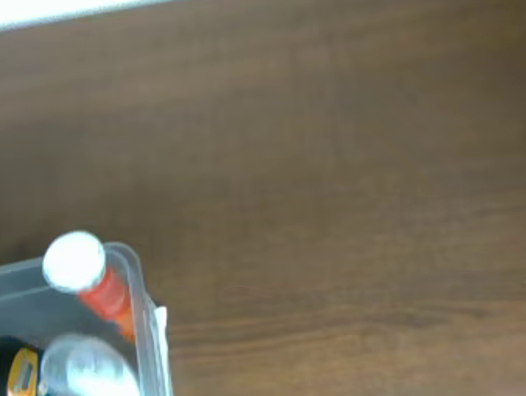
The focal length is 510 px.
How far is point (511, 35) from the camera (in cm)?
51.1
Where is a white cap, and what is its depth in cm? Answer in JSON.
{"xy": [77, 256], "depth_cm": 28.6}
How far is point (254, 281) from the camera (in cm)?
42.5
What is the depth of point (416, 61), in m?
0.507
